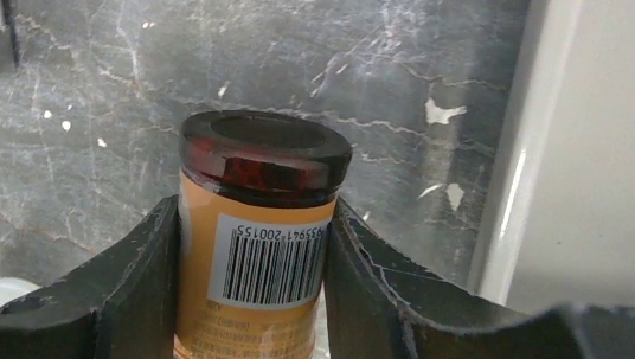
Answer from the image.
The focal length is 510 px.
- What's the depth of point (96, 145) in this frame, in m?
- Approx. 0.162 metres.
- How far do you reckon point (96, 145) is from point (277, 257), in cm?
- Approx. 8.3 centimetres.
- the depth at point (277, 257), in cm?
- Approx. 11.7 centimetres.
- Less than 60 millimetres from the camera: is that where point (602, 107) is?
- No.
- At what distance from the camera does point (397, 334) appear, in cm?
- Approx. 6.8 centimetres.
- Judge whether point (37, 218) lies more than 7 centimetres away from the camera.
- Yes.
